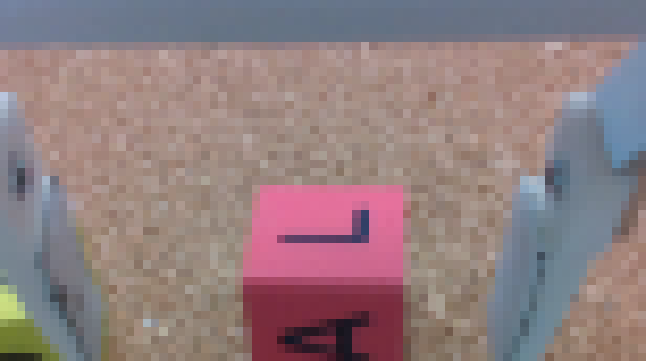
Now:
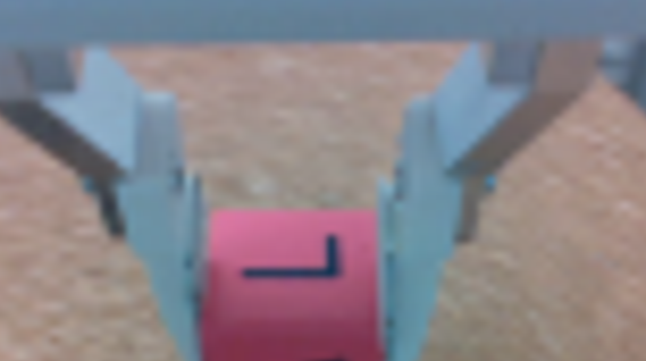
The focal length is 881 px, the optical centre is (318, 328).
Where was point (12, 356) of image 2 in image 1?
[219, 272]
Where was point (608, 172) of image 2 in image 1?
out of view
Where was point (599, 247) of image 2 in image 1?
out of view
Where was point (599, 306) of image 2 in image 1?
out of view
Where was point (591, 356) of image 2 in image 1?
out of view
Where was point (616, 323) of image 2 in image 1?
out of view
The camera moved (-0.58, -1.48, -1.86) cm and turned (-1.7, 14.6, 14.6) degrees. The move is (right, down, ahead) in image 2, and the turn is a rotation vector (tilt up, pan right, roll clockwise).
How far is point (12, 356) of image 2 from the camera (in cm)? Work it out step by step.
Same point in image 1: (219, 272)
Lens distortion: small
Corrected for the turn = (219, 272) rotated by (1.7, -14.6, -14.6) degrees = (-34, 300)
Parallax in y = 300 - 356 = -56 px
Pixels from centre = 300 - 328 = -28 px
Depth = (focal length * move down - pixels from centre * move ahead) / parallax = (881 * (-1.48) - (-28) * (-1.86)) / (-56) = (-1303.88 - 52.08) / (-56) = -1355.96 / (-56) = 24.2 cm
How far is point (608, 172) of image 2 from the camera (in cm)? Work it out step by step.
Same point in image 1: out of view, so can't triangulate
Depth by eye ≈ 28.2 cm
